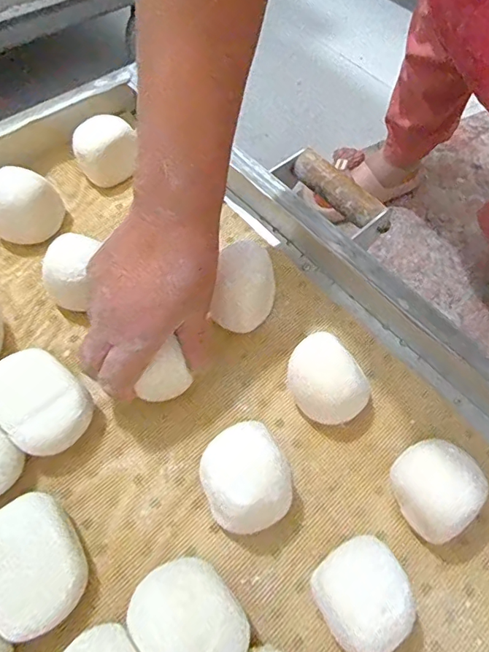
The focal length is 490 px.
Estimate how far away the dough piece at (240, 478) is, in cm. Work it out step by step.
Edges: (247, 420), (247, 535)
Real size ≈ 7.6 cm
Size in pixels = 535 − 420 = 115 px
Distance = focal length × real size ÷ size in pixels = 490 × 7.6 ÷ 115 = 32.4 cm
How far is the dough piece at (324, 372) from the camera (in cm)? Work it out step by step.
Edges: (299, 342), (352, 420)
Real size ≈ 6.9 cm
Size in pixels = √((352 − 299)² + (420 − 342)²) = 94 px
Distance = focal length × real size ÷ size in pixels = 490 × 6.9 ÷ 94 = 36.0 cm
